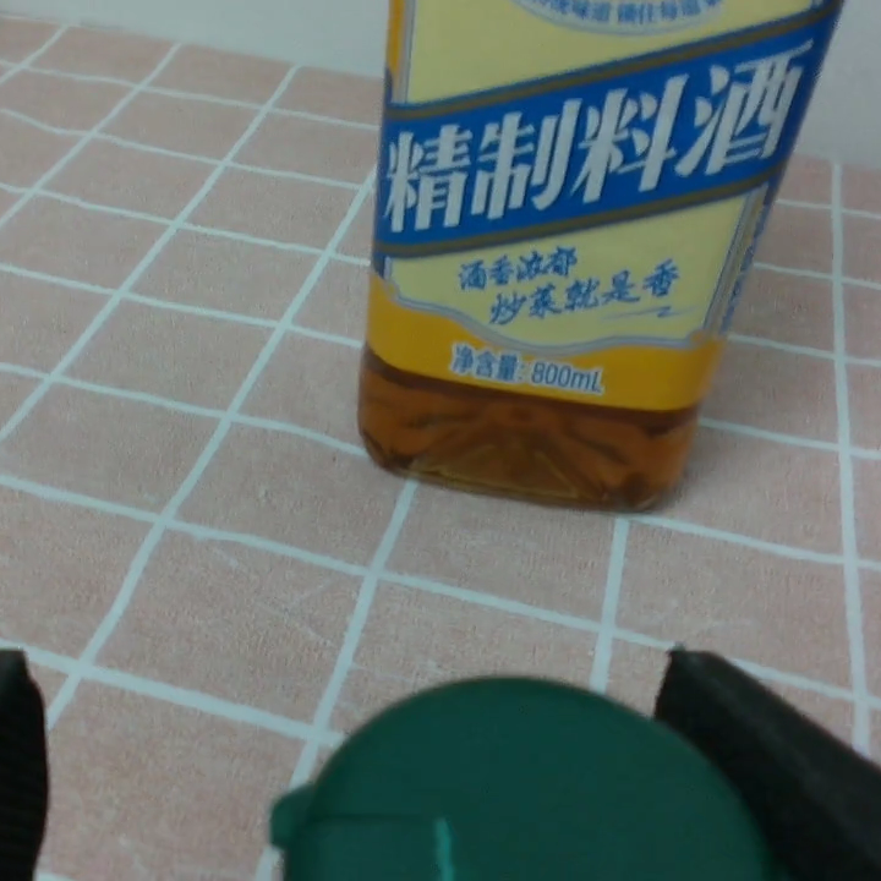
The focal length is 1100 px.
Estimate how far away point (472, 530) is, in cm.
24.8
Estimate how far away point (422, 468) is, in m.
0.253
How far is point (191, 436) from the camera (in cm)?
26.6
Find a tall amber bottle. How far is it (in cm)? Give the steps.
Location: (592, 118)
Opposite edges: (376, 226), (752, 256)
Size in the image = sqrt((752 - 376)^2 + (256 - 226)^2) = 377 px
Actual size: about 6.9 cm
Distance = focal length * actual size / size in the image = 1100 * 6.9 / 377 = 20.1 cm
